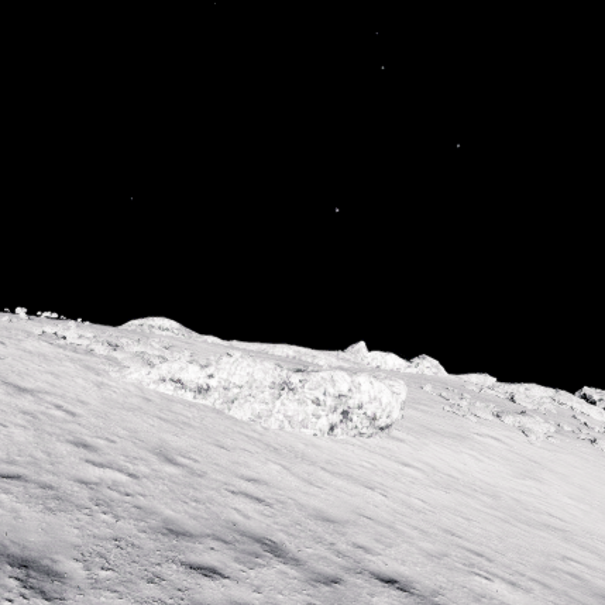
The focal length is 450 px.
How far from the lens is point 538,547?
13.8 meters

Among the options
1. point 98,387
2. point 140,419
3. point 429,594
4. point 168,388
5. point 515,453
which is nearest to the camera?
point 429,594

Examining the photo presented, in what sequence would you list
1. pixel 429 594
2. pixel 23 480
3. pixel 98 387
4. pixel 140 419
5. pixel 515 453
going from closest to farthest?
pixel 23 480 < pixel 429 594 < pixel 140 419 < pixel 98 387 < pixel 515 453

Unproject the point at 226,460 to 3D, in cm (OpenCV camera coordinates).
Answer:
(-213, 431, 1253)

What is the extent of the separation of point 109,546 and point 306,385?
12.3 meters

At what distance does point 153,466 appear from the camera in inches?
411

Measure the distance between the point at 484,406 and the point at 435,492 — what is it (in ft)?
55.2

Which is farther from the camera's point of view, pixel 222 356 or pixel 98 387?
pixel 222 356

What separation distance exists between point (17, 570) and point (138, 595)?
56.8 inches

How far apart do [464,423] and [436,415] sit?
165cm

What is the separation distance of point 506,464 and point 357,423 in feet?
27.3

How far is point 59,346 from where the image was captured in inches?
767

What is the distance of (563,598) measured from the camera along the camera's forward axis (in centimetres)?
1072

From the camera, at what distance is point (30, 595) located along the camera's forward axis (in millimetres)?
4940

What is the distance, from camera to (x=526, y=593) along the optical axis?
33.7 ft

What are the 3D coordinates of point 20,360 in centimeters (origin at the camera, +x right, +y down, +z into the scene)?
(-1041, 216, 1614)

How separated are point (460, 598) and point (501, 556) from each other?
3969 mm

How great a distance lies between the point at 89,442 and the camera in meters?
10.7

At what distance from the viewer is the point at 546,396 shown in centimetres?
6293

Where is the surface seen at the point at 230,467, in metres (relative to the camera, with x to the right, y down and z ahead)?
(-1.94, 4.35, 12.11)

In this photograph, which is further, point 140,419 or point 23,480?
point 140,419

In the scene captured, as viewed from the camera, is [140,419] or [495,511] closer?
[140,419]

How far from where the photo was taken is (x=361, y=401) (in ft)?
61.6
